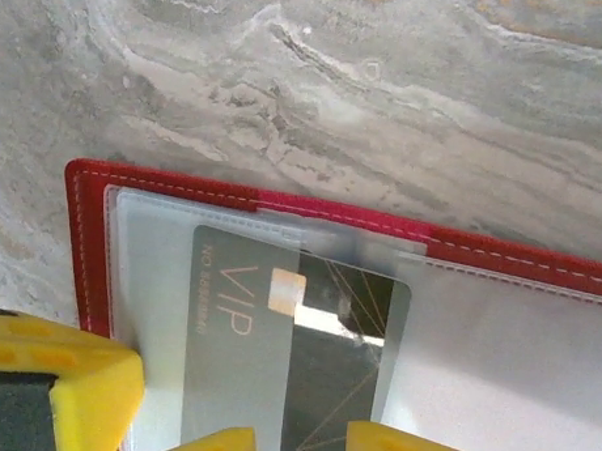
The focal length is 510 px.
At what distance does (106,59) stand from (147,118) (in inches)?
0.76

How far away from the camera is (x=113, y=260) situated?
5.70 inches

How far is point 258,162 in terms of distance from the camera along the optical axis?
12.6 cm

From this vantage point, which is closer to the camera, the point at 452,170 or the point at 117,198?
the point at 452,170

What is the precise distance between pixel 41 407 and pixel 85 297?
54 millimetres

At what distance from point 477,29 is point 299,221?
54mm

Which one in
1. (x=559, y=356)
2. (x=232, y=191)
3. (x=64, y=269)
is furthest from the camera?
(x=64, y=269)

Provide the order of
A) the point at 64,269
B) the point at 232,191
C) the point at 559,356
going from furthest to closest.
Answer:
the point at 64,269
the point at 232,191
the point at 559,356

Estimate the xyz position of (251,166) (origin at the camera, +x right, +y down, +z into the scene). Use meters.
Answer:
(-0.012, -0.014, 0.128)

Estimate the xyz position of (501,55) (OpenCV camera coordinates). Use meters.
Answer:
(0.038, -0.032, 0.099)

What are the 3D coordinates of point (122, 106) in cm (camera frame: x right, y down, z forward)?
(-4.8, -3.2, 14.0)

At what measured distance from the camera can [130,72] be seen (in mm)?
136

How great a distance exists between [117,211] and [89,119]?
0.028 meters

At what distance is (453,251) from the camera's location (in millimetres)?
108

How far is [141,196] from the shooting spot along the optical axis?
0.440 feet

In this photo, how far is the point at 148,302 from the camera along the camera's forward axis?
0.140 m

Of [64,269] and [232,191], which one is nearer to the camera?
[232,191]

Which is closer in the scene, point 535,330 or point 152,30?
point 535,330

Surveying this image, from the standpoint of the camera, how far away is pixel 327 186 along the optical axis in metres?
0.121

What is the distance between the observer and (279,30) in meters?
0.117

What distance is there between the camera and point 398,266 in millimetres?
112

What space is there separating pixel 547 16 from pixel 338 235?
5.8cm

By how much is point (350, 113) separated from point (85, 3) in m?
0.079
